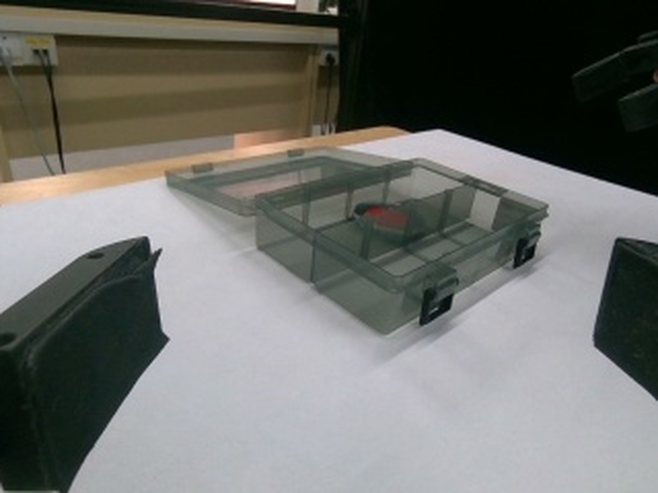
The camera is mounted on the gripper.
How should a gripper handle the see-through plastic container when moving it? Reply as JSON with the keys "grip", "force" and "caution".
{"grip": "hold the base by its opposite outer walls", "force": "gentle", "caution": "keep it level and watch the open hinged lid"}
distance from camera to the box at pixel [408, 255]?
13.4 in
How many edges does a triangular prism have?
Nine edges
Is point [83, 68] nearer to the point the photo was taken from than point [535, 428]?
no
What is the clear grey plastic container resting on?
It is resting on a white surface.
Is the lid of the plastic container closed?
No, the lid is open.
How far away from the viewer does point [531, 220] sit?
13.2 in
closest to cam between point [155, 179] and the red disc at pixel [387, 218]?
the red disc at pixel [387, 218]
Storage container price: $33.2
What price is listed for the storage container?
$33.2
